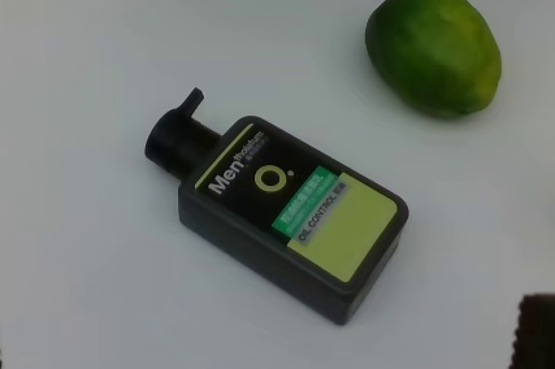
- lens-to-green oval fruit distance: 44 cm.
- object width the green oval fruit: 8 cm.
